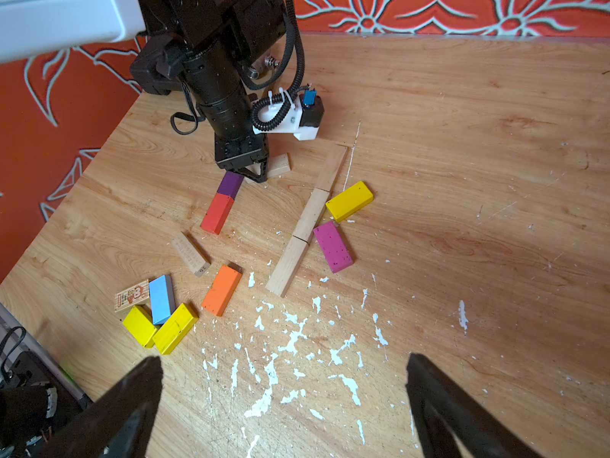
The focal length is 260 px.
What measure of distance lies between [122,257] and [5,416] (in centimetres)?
21.8

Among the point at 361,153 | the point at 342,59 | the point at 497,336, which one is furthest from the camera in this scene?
the point at 342,59

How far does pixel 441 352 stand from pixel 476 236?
0.135 meters

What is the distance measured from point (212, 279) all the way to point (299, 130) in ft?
0.783

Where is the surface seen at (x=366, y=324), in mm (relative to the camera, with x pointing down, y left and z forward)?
(105, -71, 312)

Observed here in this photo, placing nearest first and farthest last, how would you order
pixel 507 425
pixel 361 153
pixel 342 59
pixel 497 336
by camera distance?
pixel 507 425, pixel 497 336, pixel 361 153, pixel 342 59

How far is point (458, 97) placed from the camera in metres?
0.406

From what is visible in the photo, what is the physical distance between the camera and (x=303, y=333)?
32.1 cm

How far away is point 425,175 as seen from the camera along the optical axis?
369 mm

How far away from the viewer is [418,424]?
98 mm

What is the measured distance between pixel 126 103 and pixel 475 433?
80.3cm

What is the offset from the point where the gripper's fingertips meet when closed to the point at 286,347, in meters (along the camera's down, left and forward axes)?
(0.088, 0.017, 0.222)

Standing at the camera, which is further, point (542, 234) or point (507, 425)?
point (542, 234)

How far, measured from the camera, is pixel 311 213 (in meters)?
0.366

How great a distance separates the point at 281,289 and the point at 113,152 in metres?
0.495

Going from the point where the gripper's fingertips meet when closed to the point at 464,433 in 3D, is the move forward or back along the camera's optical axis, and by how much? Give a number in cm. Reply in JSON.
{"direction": "back", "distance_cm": 2.4}

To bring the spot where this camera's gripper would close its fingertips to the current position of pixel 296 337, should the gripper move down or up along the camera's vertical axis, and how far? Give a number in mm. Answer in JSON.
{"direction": "down", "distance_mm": 77}

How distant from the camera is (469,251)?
1.052 ft

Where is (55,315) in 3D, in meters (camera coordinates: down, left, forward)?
(0.136, 0.421, 0.400)

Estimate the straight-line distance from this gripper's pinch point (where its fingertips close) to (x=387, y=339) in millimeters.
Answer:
239

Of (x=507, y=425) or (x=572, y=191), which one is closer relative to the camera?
(x=507, y=425)

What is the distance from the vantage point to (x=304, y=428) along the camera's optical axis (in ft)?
0.934

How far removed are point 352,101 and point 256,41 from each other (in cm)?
21.4

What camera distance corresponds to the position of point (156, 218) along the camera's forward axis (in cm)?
43.7

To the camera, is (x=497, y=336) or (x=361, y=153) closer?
(x=497, y=336)

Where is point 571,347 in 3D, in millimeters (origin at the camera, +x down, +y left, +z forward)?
(107, -256, 272)

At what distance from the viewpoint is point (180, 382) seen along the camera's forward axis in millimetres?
326
